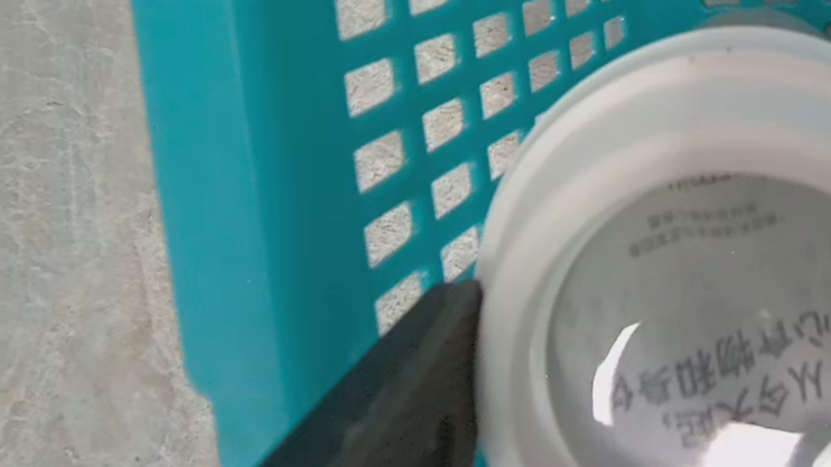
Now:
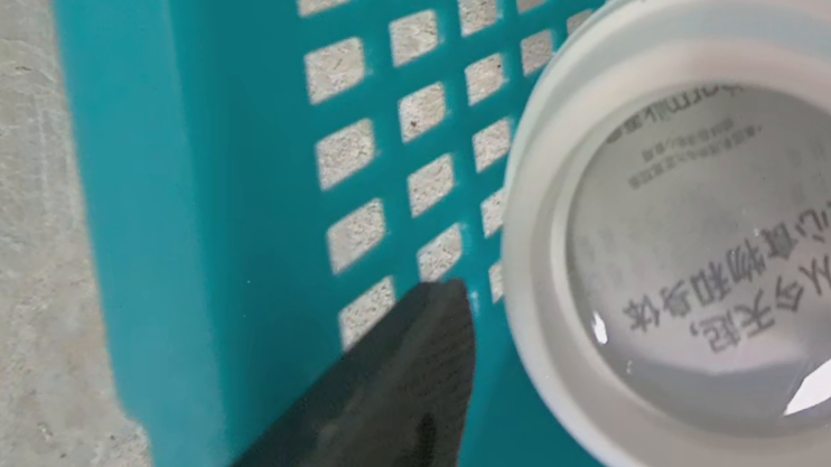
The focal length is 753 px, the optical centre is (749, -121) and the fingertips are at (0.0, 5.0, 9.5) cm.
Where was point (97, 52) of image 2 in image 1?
[175, 72]
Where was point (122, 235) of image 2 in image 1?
[197, 225]
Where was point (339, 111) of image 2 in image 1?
[374, 123]
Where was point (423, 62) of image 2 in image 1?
[444, 80]
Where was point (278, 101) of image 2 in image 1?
[323, 113]
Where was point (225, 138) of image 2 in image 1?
[281, 144]
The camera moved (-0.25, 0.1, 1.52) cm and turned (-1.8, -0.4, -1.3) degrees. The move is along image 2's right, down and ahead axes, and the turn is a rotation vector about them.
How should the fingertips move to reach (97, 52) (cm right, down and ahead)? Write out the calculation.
Same point in image 1: (175, 72)
Lens distortion: small
With the camera's turn undone = (175, 72) rotated by (1.8, 0.4, 1.3) degrees = (183, 33)
Shift in x = 183 - 97 = 86 px
Pixels from centre = 183 - 749 = -566 px
Depth = (focal length * move right - pixels from centre * move ahead) / shift = (753 * (-0.25) - (-566) * 1.52) / 86 = (-188.25 - (-860.32)) / 86 = 672.07 / 86 = 7.8 cm
Right of the camera = (x - centre x) * depth / focal length = (97 - 749) * 7.8 / 753 = -6.8 cm
Down from the camera = (y - centre y) * depth / focal length = (52 - (-121)) * 7.8 / 753 = 1.8 cm
From the fingertips = (right, down, depth) - fingertips = (-6.8, 1.8, 7.8) - (0.0, 5.0, 9.5) = (-6.8, -3.2, -1.7) cm
Between the fingers? no
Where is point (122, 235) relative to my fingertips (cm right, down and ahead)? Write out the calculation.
Same point in image 1: (197, 225)
Lens distortion: small
With the camera's turn undone = (197, 225) rotated by (1.8, 0.4, 1.3) degrees = (205, 183)
Shift in x = 205 - 122 = 83 px
Pixels from centre = 205 - 749 = -544 px
Depth = (focal length * move right - pixels from centre * move ahead) / shift = (753 * (-0.25) - (-544) * 1.52) / 83 = (-188.25 - (-826.88)) / 83 = 638.63 / 83 = 7.7 cm
Right of the camera: about -6.4 cm
Down from the camera: about 3.4 cm
From the fingertips = (right, down, depth) - fingertips = (-6.4, 3.4, 7.7) - (0.0, 5.0, 9.5) = (-6.4, -1.6, -1.8) cm
Between the fingers? no
